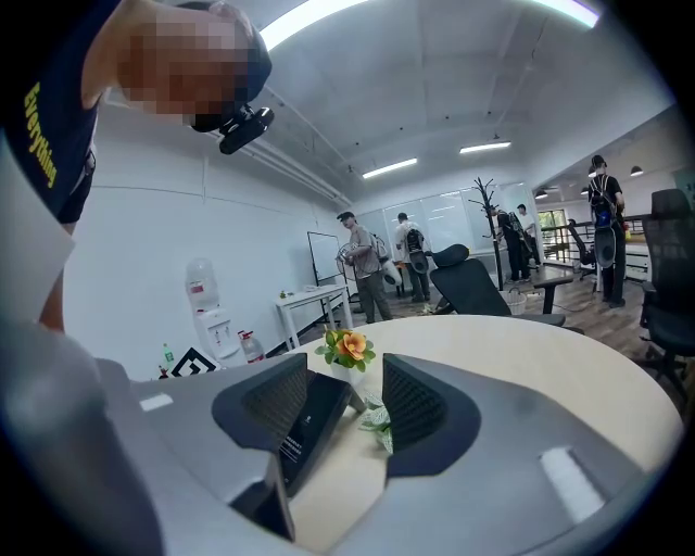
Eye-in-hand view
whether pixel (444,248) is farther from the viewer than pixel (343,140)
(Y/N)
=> Y
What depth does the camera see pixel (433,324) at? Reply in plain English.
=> It's 1.8 ft away.
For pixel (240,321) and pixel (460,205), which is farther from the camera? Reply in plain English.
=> Looks like pixel (460,205).
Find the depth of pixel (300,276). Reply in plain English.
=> Maybe 9.4 ft.
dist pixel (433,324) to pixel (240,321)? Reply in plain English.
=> ~6.6 ft
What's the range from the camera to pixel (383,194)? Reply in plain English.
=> Its depth is about 13.9 ft.
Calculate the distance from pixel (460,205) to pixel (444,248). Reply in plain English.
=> About 4.0 ft apart.
